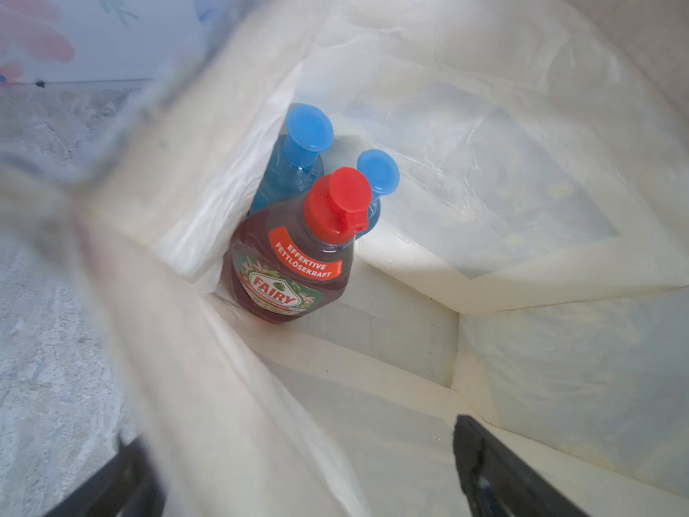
> Can you tell if the red cap seen at 349,191 is closer to the camera than the surface at 643,404?
Yes.
> How far away does the surface at 608,344 sit from the point where this was shot in m? Roughly is fine.
0.25
> distance from camera to the surface at 496,68 in m? Roughly is fine.
0.19
> The surface at 125,18 or the surface at 91,366: which one is farther away from the camera?
surface at 125,18
> Can you tell me which is farther away, the surface at 606,378 or the surface at 577,54?
surface at 606,378
> distance the surface at 91,366 and the red cap seen at 349,191
(in m) Roughly is fine.
0.26
> In three-dimensional space, how far apart are the surface at 643,404 and the surface at 125,18 in m? Roughly is fine.
0.54
